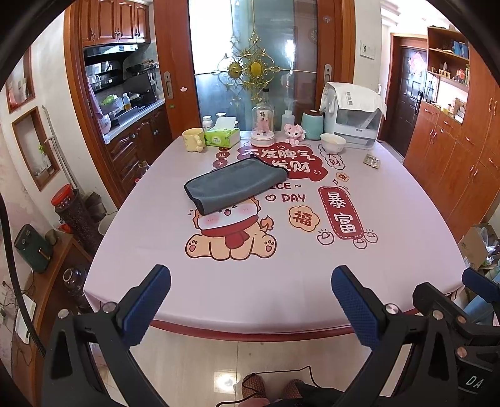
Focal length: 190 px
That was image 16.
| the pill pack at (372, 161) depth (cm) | 69.6 |
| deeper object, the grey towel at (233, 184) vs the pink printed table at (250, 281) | grey towel |
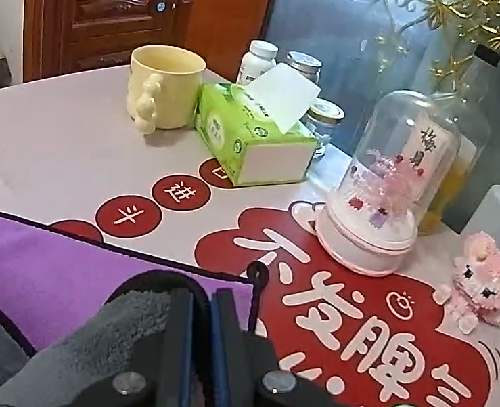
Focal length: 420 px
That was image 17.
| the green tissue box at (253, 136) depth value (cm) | 42.6 |
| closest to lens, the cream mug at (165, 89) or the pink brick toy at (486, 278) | pink brick toy |
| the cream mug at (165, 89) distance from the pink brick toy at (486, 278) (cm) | 40.1 |
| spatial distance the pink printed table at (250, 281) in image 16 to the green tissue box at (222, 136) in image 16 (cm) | 61.0 |
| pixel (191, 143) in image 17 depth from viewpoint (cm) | 49.9 |
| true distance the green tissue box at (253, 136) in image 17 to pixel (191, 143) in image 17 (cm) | 10.5 |
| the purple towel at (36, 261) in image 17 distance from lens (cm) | 29.8 |
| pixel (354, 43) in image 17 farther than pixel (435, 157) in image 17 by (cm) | 19.7 |
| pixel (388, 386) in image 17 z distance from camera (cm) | 30.8 |
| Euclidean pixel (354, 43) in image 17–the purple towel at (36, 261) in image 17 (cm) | 51.4 |
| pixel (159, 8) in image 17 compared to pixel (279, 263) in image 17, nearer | pixel (279, 263) in image 17 |
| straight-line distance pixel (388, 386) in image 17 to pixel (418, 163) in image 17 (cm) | 20.8 |
